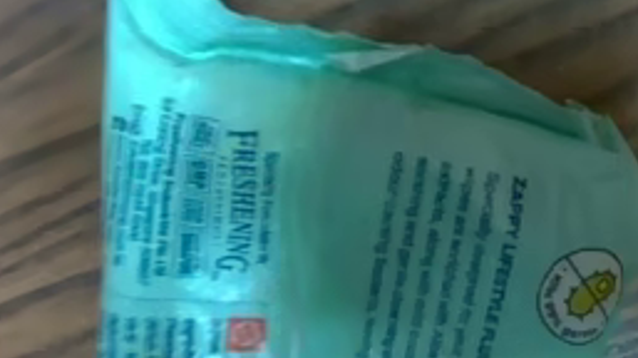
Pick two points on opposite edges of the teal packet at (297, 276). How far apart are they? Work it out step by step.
True span ≈ 6.9 cm
Edge pixels: (106, 272), (627, 284)
Apparent span = √((627 - 106)² + (284 - 272)²) = 521 px
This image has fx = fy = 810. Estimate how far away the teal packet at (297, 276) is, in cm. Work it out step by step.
Distance from the camera = focal length × true span / apparent span = 810 × 6.9 / 521 = 10.7 cm
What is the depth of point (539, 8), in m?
0.124
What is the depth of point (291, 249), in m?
0.103
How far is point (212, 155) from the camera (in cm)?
10.1
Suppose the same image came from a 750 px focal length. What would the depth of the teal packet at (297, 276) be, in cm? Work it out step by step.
Distance from the camera = focal length × true span / apparent span = 750 × 6.9 / 521 = 9.9 cm
